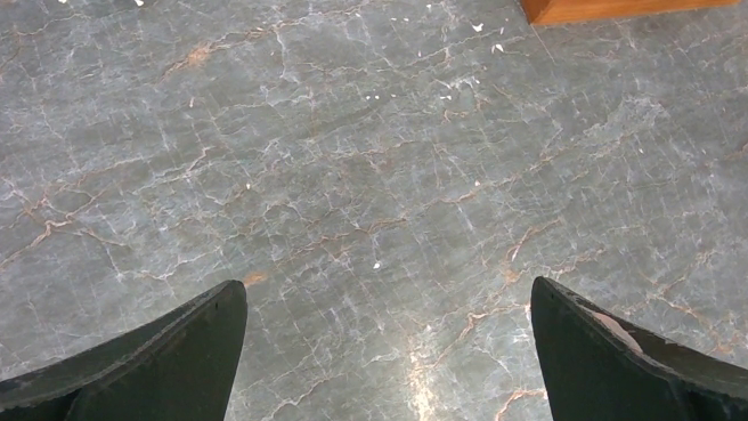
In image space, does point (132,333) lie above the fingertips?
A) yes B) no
B)
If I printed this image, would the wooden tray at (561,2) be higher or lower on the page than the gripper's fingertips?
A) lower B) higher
B)
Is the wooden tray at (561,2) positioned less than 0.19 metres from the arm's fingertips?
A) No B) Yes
A)
